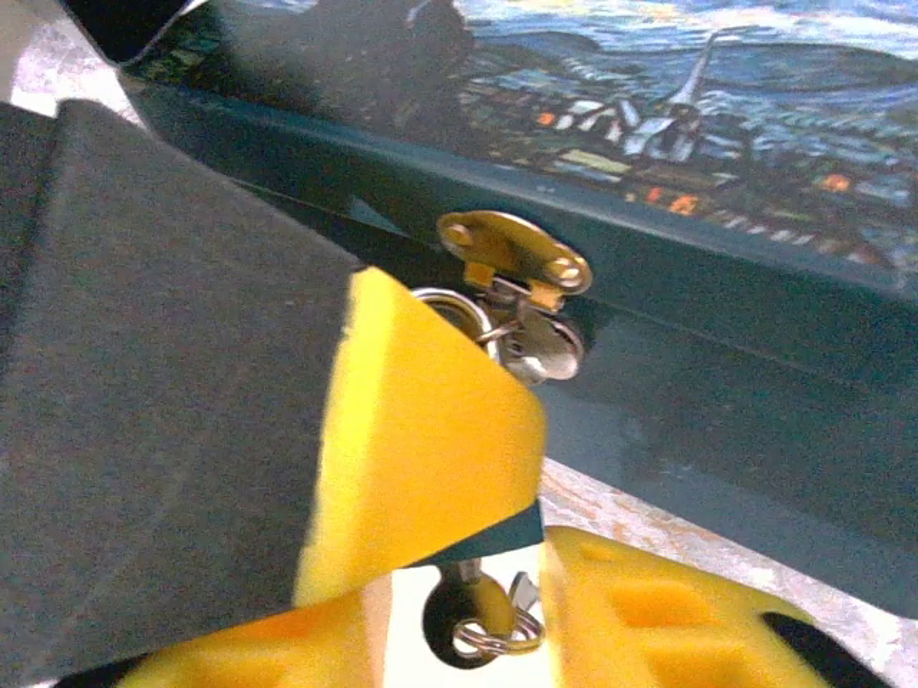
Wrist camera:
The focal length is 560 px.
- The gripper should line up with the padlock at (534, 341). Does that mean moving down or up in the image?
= up
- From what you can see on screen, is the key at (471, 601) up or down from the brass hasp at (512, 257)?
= down
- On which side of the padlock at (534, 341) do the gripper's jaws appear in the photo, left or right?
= left
